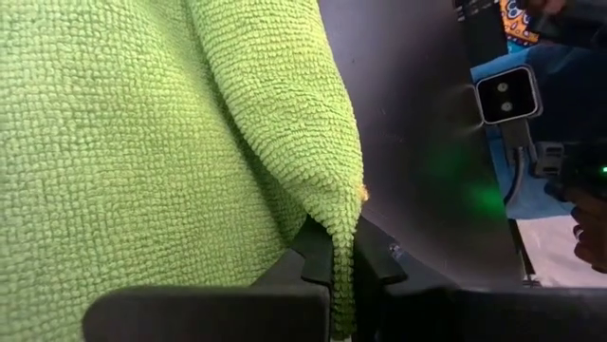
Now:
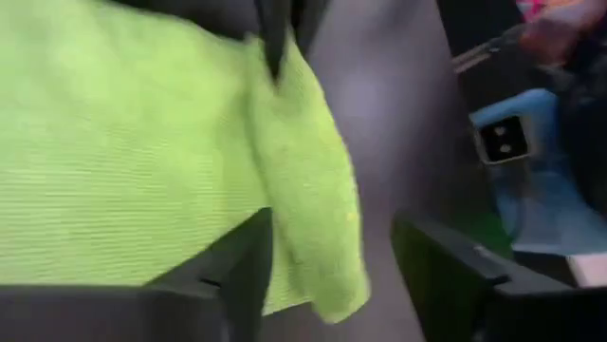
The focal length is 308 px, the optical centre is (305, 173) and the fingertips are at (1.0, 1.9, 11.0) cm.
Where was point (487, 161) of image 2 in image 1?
[486, 120]
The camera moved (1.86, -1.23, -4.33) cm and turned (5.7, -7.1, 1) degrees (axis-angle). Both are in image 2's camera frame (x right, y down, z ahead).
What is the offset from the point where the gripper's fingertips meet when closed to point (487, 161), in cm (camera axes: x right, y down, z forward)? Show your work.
In image 1: (486, 120)
Lens distortion: small
Corrected for the turn = (486, 120) rotated by (-5.7, 7.1, -1) degrees = (538, 144)
Disparity in x = 538 - 487 = 51 px
Pixels from centre = 538 - 305 = 233 px
Depth = (focal length * move right - pixels from centre * move ahead) / disparity = (308 * 1.86 - 233 * (-4.33)) / 51 = (572.88 - (-1008.89)) / 51 = 1581.77 / 51 = 31.0 cm
Right of the camera ~ 18.5 cm
Down from the camera ~ -1.2 cm
Offset = (right, down, depth) - fingertips = (18.5, -1.2, 31.0) - (1.0, 1.9, 11.0) = (17.5, -3.1, 20.0) cm
Would the fingertips close on that exact spot? no
